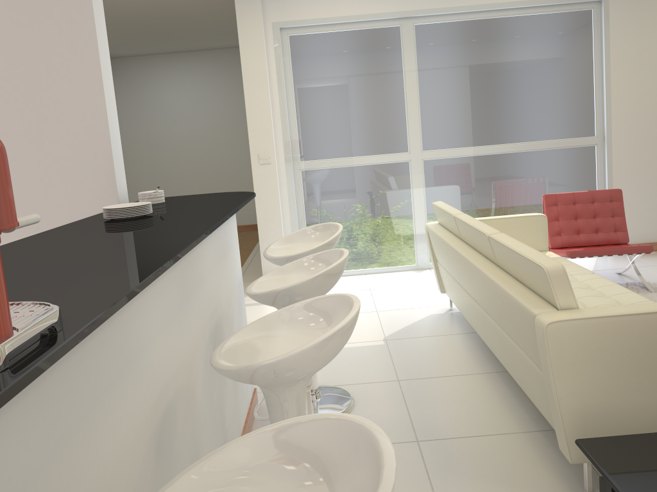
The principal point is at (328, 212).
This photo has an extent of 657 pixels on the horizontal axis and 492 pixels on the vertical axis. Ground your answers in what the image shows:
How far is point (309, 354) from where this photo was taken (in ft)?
4.69

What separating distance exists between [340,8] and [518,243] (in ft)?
12.7

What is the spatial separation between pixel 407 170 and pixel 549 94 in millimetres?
1672

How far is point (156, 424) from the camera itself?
5.06 feet

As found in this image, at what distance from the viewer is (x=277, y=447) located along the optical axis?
1.04m

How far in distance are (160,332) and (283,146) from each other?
4394 mm

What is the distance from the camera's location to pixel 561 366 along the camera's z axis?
2.14m

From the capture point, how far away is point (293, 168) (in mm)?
6002

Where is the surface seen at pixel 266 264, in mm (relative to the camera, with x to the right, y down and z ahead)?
(-652, 546, 5983)

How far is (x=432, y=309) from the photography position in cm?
476

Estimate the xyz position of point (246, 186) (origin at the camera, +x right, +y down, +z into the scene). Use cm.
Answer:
(-146, -47, 1008)

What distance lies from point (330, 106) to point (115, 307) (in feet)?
16.6

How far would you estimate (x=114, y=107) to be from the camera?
3170 mm

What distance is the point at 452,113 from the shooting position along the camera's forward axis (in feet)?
19.5

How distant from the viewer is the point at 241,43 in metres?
5.70

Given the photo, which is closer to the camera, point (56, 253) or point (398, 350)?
point (56, 253)

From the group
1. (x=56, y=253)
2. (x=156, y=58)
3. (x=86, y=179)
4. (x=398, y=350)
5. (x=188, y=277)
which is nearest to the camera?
(x=56, y=253)

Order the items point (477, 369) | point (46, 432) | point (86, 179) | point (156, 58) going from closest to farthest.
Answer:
1. point (46, 432)
2. point (86, 179)
3. point (477, 369)
4. point (156, 58)

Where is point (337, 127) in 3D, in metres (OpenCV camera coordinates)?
(0.10, -0.90, 5.96)

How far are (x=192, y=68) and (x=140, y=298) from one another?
352 inches

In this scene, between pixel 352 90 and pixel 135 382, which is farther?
pixel 352 90

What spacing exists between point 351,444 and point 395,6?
17.8ft

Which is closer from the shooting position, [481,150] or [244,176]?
[481,150]
